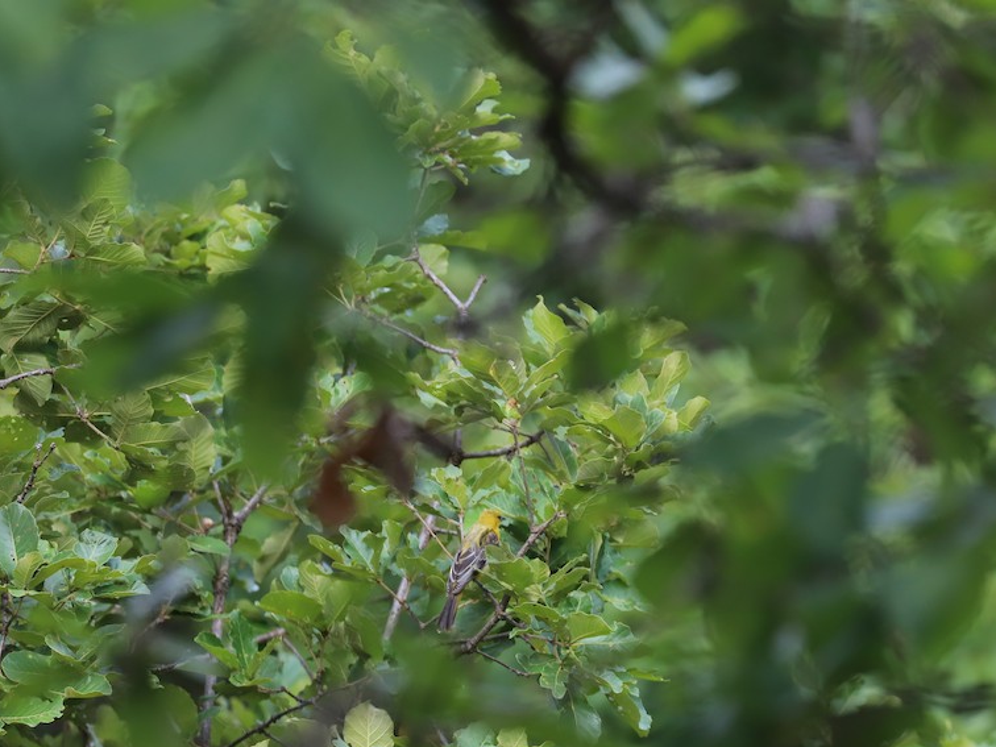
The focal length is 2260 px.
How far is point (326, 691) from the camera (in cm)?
251.8
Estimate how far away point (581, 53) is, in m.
1.614
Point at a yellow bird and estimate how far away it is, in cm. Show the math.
Location: (468, 561)
Edges: (440, 627), (493, 509)
Size in the image = sqrt((493 - 440)^2 + (627 - 509)^2) = 129 px
True size ≈ 14.2 cm
Distance from the camera = focal length * true size / size in the image = 2260 * 14.2 / 129 = 248.8 cm
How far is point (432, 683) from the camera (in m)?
1.521
